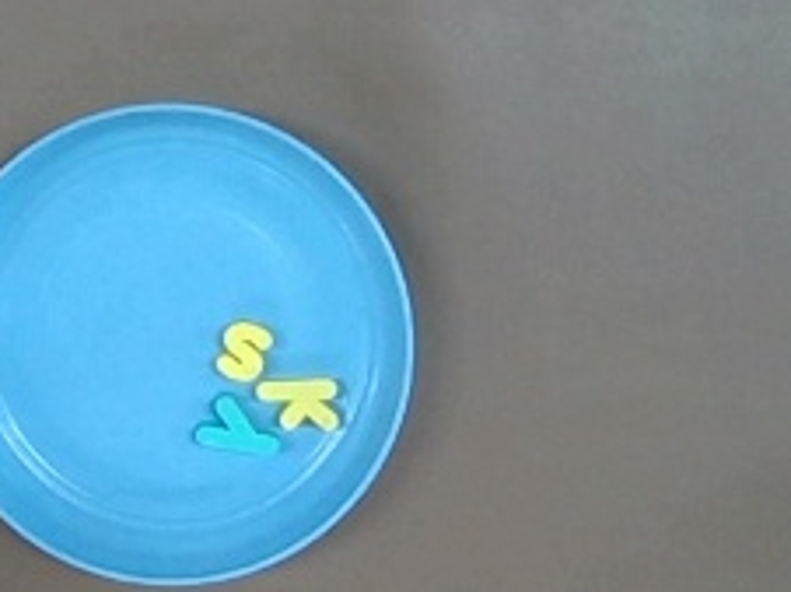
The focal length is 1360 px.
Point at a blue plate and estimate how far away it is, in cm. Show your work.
Pixel: (96, 429)
Opposite edges: (171, 106), (171, 586)
Size in the image = 586 - 106 = 480 px
True size ≈ 19.7 cm
Distance from the camera = focal length * true size / size in the image = 1360 * 19.7 / 480 = 55.8 cm
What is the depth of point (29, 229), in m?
0.560
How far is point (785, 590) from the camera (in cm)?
57.3
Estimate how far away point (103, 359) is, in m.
0.568
